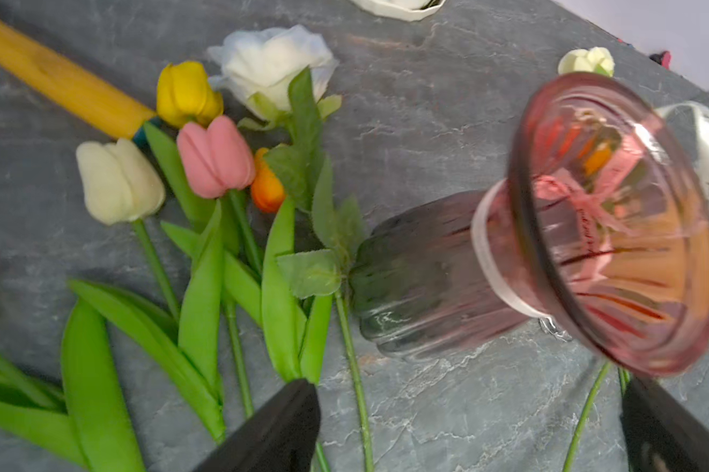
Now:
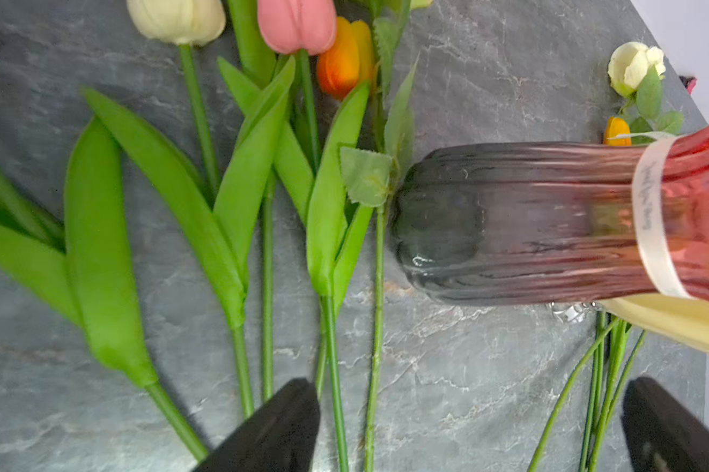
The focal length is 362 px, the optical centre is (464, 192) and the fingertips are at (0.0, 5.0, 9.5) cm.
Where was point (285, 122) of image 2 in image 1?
[225, 253]
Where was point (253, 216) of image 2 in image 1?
[213, 338]
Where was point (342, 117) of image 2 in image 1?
[273, 232]
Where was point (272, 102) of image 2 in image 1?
[208, 241]
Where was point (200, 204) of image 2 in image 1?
[167, 343]
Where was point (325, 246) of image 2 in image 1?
[285, 344]
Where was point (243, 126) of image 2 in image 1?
[191, 268]
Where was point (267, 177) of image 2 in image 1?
[219, 302]
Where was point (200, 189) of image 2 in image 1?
[165, 330]
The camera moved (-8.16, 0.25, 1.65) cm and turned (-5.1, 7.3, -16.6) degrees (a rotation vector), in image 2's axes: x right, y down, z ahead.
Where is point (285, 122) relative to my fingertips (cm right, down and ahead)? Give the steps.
Match in image 1: (225, 253)
Lens distortion: small
With the camera's turn undone = (225, 253) rotated by (5.1, -7.3, 16.6) degrees = (150, 141)
Disparity in x = 150 - 285 = -135 px
Pixels from centre = 150 - 464 = -314 px
Depth = (focal length * move right - pixels from centre * move ahead) / disparity = (362 * (-8.16) - (-314) * 1.65) / (-135) = (-2953.92 - (-518.1)) / (-135) = -2435.82 / (-135) = 18.0 cm
Right of the camera ~ -8.9 cm
Down from the camera ~ -3.2 cm
Offset = (right, down, depth) - fingertips = (-8.9, -3.2, 18.0) - (0.0, 5.0, 9.5) = (-8.9, -8.2, 8.5) cm
If I closed now, would that point be between the fingertips? no
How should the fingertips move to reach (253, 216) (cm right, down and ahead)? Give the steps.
Match in image 1: (213, 338)
Lens distortion: small
With the camera's turn undone = (213, 338) rotated by (5.1, -7.3, 16.6) degrees = (115, 226)
Disparity in x = 115 - 253 = -138 px
Pixels from centre = 115 - 464 = -349 px
Depth = (focal length * move right - pixels from centre * move ahead) / disparity = (362 * (-8.16) - (-349) * 1.65) / (-138) = (-2953.92 - (-575.85)) / (-138) = -2378.07 / (-138) = 17.2 cm
Right of the camera = (x - centre x) * depth / focal length = (253 - 464) * 17.2 / 362 = -10.0 cm
Down from the camera = (y - centre y) * depth / focal length = (216 - 192) * 17.2 / 362 = 1.1 cm
Offset = (right, down, depth) - fingertips = (-10.0, 1.1, 17.2) - (0.0, 5.0, 9.5) = (-10.0, -3.9, 7.7) cm
If I closed now, would that point be between the fingertips? no
